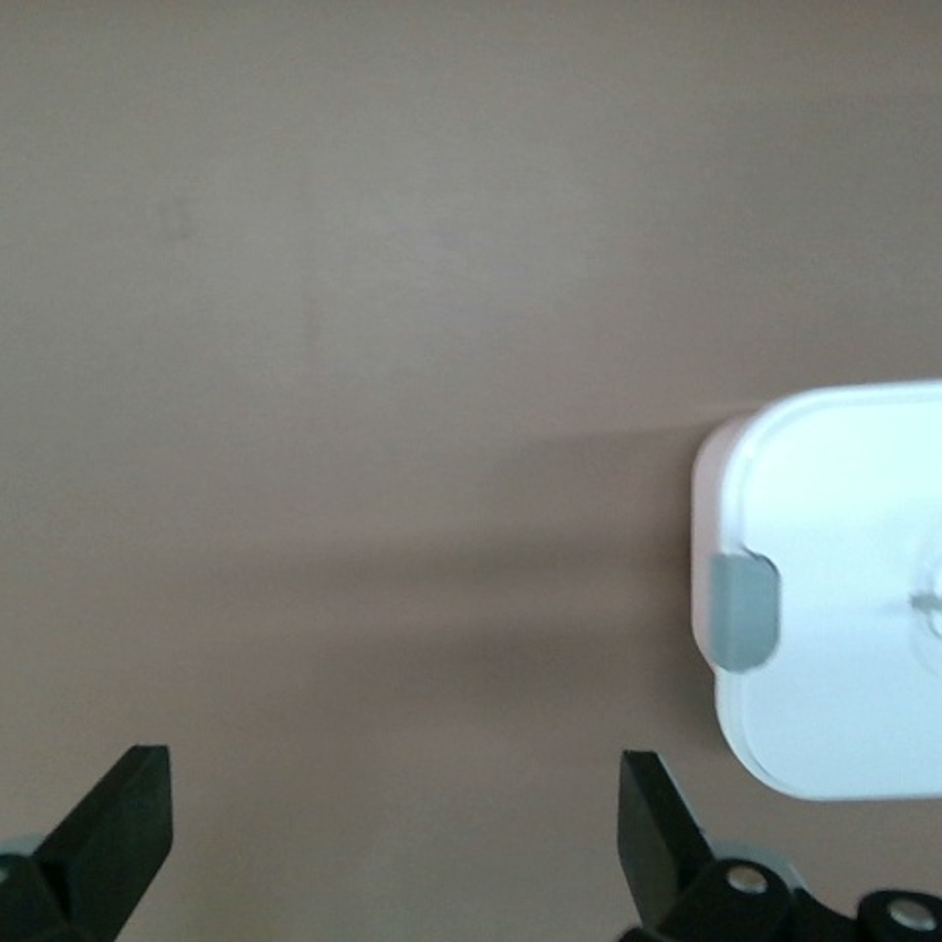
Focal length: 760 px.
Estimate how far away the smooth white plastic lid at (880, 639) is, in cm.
44.1
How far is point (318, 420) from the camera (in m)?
0.547
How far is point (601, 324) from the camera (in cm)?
53.8
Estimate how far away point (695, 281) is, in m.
0.534
